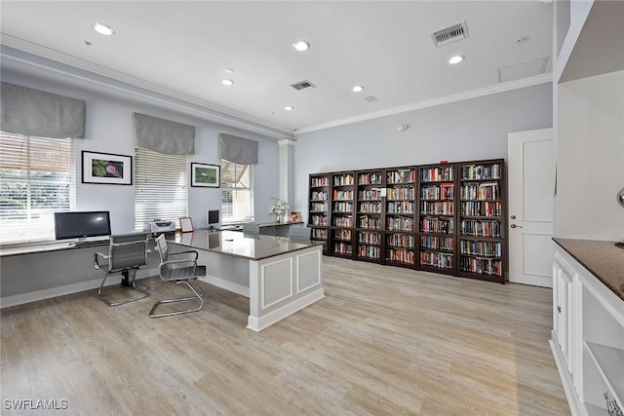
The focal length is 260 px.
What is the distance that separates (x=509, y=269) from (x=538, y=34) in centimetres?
311

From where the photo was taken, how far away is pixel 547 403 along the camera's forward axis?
163 centimetres

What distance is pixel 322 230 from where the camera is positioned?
6086mm

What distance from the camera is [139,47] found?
3.01 m

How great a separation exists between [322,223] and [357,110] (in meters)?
2.59

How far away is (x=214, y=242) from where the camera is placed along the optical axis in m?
3.46

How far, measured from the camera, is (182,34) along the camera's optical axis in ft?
9.20

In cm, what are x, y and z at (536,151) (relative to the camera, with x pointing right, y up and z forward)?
(319, 80, 371)

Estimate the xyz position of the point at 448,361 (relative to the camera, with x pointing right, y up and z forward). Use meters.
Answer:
(1.08, -1.21, 2.06)

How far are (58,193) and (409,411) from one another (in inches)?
184

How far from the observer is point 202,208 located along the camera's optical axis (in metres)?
5.04

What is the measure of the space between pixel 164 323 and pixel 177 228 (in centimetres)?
228

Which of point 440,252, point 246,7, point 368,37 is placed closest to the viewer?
point 246,7

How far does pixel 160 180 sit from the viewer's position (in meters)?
4.50

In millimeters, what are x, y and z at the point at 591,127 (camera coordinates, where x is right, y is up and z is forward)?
(2186, 633, 2043)

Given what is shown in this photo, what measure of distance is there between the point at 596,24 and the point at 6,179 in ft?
18.3

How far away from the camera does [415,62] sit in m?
3.42

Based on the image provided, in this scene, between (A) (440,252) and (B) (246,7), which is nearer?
(B) (246,7)

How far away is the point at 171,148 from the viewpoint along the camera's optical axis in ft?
14.8

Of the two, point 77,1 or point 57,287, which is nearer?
point 77,1

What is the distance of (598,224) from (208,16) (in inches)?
152

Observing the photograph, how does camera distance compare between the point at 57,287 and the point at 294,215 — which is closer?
the point at 57,287

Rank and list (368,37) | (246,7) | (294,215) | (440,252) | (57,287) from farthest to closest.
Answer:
(294,215) > (440,252) > (57,287) > (368,37) > (246,7)
